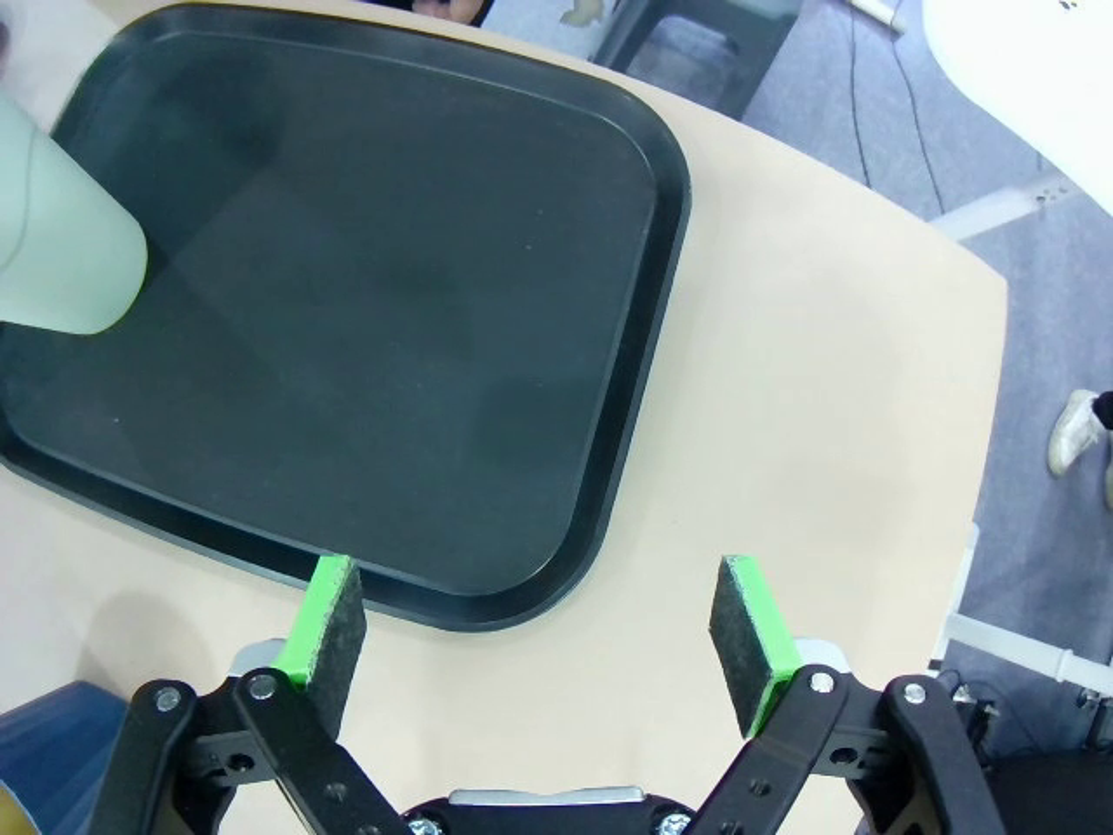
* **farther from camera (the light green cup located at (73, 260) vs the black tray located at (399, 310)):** the black tray
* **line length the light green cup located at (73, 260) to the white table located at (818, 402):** 350 mm
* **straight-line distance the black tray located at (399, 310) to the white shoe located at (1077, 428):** 1842 mm
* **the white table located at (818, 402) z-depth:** 306 mm
